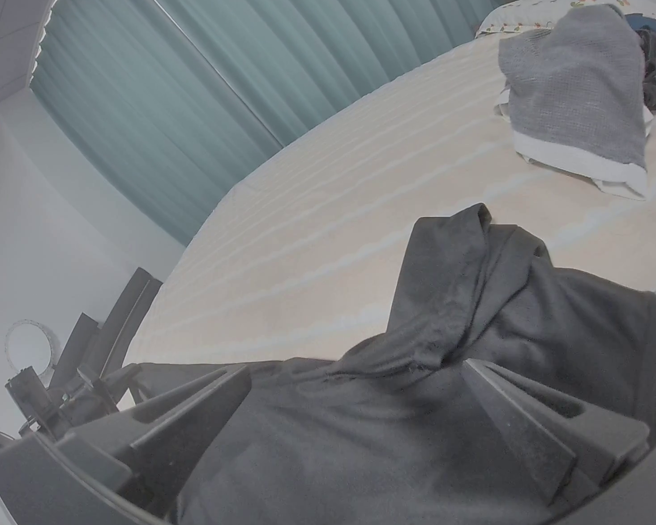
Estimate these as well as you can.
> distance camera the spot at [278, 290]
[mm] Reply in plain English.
The distance from the camera to the spot at [278, 290] is 307 mm.
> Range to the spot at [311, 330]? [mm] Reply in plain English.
The spot at [311, 330] is at a depth of 225 mm.
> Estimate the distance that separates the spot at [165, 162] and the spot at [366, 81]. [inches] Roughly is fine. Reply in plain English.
The spot at [165, 162] and the spot at [366, 81] are 64 in apart.
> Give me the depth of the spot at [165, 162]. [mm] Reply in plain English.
From the viewpoint of this photo, the spot at [165, 162] is 1586 mm away.
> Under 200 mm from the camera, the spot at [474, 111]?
No.
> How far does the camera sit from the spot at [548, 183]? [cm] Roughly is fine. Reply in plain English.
From the viewpoint of this photo, the spot at [548, 183] is 14 cm away.
